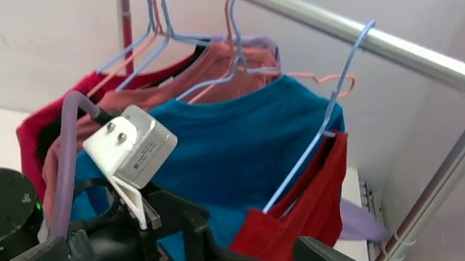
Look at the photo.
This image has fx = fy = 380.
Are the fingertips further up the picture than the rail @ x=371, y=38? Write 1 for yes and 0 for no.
0.

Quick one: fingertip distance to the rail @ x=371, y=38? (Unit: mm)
The distance from the fingertips to the rail @ x=371, y=38 is 236 mm.

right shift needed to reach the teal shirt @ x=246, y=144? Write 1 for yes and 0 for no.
1

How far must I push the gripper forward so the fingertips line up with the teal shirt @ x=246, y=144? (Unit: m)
The axial distance from the jaws to the teal shirt @ x=246, y=144 is 0.324 m.

